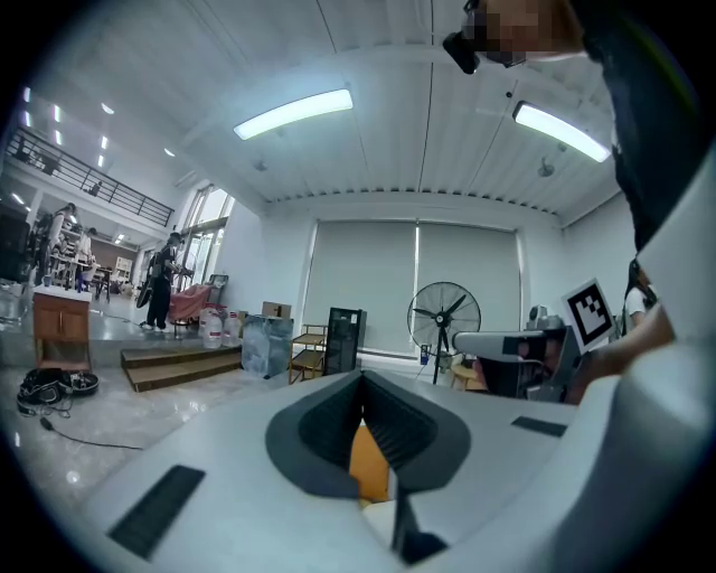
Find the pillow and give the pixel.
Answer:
[366, 465]

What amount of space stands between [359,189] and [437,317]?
215.1 cm

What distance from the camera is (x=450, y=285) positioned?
5.240 ft

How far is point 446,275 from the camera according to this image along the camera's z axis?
2328 millimetres

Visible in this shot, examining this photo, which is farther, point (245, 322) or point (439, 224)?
point (439, 224)

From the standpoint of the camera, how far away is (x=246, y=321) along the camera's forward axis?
6.606 ft

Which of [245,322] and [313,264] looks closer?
[245,322]

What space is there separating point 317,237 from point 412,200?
1675 mm

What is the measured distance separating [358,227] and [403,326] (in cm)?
172.6

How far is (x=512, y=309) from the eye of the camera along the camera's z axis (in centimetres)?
203.8

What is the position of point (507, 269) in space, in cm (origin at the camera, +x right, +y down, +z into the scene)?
(231.0, -30.3, 213.4)

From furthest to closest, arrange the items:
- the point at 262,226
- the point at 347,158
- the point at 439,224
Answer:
the point at 262,226 > the point at 439,224 > the point at 347,158

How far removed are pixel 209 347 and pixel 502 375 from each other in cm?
294.9

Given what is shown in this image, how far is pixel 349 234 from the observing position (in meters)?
2.727

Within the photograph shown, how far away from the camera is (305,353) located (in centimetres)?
196.0

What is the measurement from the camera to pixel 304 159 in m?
1.822

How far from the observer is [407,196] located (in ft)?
7.535

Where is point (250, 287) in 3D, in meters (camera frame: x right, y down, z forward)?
(-1.950, -0.025, 2.708)
